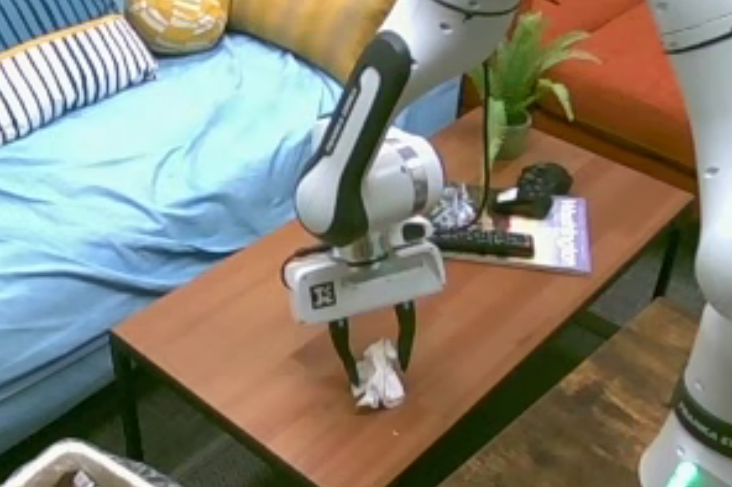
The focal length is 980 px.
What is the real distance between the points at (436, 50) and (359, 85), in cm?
8.6
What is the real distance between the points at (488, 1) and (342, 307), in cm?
45.2
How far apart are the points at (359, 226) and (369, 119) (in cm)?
12.3
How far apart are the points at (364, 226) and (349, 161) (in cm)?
7.8
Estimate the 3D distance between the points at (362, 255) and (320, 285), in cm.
6.6
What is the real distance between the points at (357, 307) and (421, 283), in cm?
8.9
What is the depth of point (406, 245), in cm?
121.2
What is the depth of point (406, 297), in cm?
123.6
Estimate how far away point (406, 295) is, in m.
1.24
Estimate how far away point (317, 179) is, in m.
1.05
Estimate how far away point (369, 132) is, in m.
0.98
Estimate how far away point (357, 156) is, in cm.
100.2
